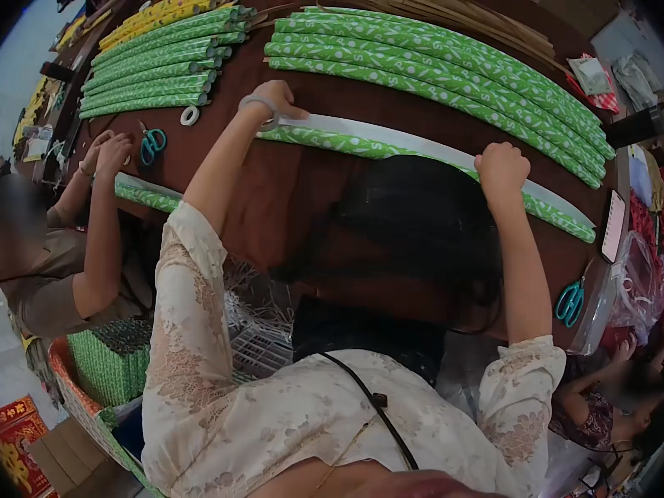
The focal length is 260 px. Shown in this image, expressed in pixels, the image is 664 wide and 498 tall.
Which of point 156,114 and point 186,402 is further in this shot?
point 156,114

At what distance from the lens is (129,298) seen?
1.843 ft

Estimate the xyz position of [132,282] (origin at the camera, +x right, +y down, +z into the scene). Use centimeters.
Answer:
(-63.9, 10.2, 62.5)

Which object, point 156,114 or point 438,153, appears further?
point 156,114

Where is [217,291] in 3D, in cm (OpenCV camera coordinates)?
(-13.1, 4.8, 26.6)

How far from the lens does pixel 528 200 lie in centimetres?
32.4

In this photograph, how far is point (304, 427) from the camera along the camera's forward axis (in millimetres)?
173

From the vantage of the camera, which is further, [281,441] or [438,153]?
[438,153]

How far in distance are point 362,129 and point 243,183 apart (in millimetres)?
226

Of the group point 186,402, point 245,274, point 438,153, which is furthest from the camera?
point 245,274

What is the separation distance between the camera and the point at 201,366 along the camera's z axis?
18.5 cm

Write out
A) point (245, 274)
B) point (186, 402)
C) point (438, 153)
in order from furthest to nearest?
point (245, 274) > point (438, 153) > point (186, 402)

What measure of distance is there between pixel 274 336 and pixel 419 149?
117.7cm

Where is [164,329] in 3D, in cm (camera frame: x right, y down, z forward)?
(-15.6, 7.4, 19.1)

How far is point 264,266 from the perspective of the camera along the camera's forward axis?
0.439m

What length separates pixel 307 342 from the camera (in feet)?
1.675

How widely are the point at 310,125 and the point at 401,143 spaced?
148 millimetres

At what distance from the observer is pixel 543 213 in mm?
324

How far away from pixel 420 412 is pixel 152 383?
0.265 meters

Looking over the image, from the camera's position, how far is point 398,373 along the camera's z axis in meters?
0.337

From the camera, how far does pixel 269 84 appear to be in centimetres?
32.4

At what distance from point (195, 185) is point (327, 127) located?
0.735 feet

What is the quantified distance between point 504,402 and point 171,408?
1.095ft
